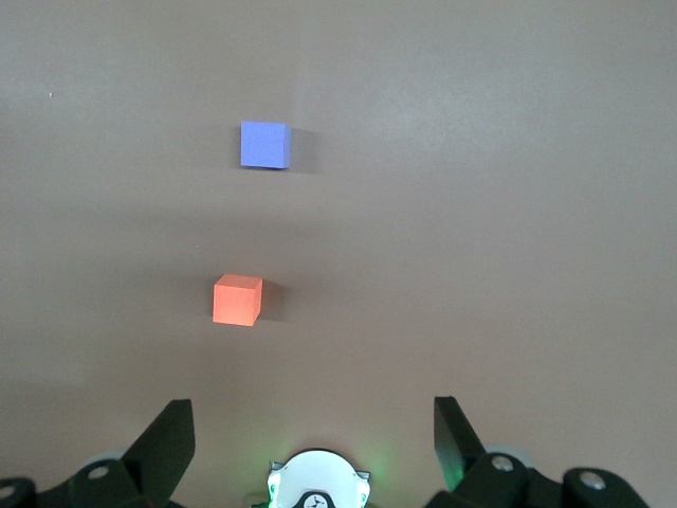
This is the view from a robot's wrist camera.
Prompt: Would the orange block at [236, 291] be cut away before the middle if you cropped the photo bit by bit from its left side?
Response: yes

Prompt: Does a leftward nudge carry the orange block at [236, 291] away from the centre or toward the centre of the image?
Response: away from the centre

